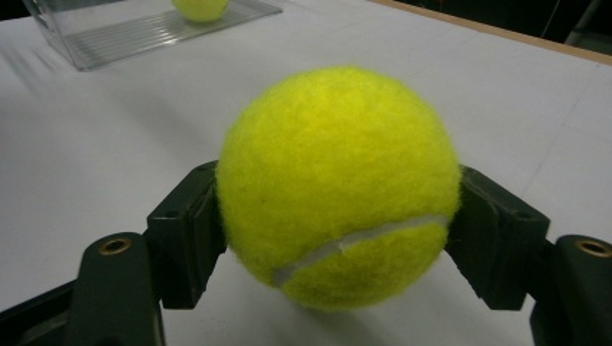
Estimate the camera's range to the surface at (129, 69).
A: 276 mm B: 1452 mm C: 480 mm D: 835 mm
A
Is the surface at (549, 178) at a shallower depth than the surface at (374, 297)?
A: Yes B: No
B
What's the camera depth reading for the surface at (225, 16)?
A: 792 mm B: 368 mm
B
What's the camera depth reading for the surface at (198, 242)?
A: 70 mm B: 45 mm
A
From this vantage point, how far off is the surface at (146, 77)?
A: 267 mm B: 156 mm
A
